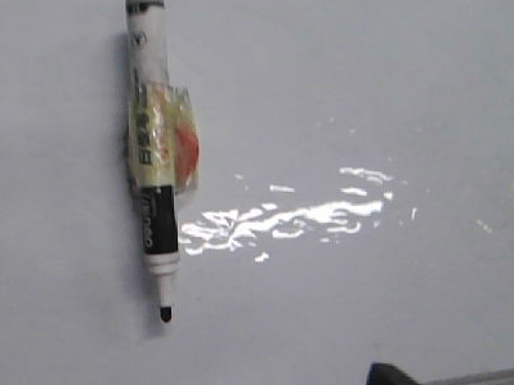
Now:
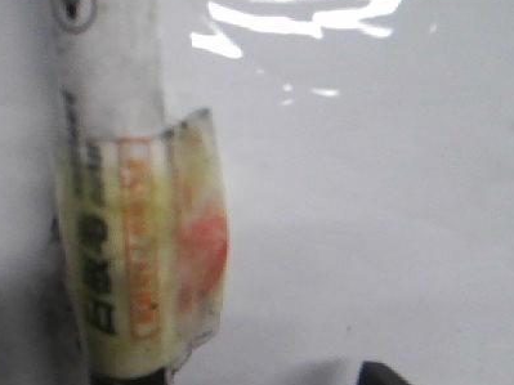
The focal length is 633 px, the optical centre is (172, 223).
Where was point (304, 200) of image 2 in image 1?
[231, 137]
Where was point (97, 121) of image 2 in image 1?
[144, 77]
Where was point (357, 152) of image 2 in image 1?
[251, 115]
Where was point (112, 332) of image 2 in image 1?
[150, 164]
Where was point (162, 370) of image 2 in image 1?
[171, 186]
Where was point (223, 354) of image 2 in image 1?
[200, 215]
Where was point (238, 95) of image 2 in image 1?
[199, 91]
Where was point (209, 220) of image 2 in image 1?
[190, 132]
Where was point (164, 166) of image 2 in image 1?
[168, 97]
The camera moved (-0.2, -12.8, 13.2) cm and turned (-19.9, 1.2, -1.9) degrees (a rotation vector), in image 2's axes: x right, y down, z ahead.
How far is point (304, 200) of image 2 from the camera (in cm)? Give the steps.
In image 1: (231, 137)
Lens distortion: small
Without the rotation = (231, 137) rotated by (19.9, -1.2, 1.9) degrees = (231, -106)
Disparity in y = -106 - 200 = -306 px
Pixels from centre = -106 - 223 = -329 px
Depth = (focal length * move down - pixels from centre * move ahead) / disparity = (633 * (-12.8) - (-329) * 13.2) / (-306) = (-8102.4 - (-4342.8)) / (-306) = -3759.6 / (-306) = 12.3 cm
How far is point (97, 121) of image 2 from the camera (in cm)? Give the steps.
In image 1: (144, 77)
Lens distortion: small
Without the rotation = (144, 77) rotated by (19.9, -1.2, 1.9) degrees = (135, -188)
Disparity in y = -188 - 121 = -309 px
Pixels from centre = -188 - 223 = -411 px
Depth = (focal length * move down - pixels from centre * move ahead) / disparity = (633 * (-12.8) - (-411) * 13.2) / (-309) = (-8102.4 - (-5425.2)) / (-309) = -2677.2 / (-309) = 8.7 cm
